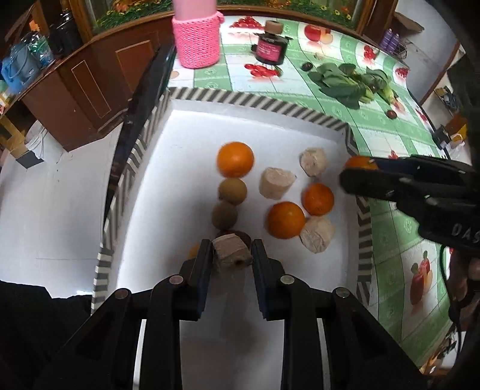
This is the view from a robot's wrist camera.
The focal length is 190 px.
d(the small brown round fruit at (232,190), the large orange at (235,159))	1.1 inches
the small brown round fruit at (232,190) width (real)	1.0 inches
viewer distance to the small brown round fruit at (232,190)	6.1 inches
the large orange at (235,159) width estimate	1.3 inches
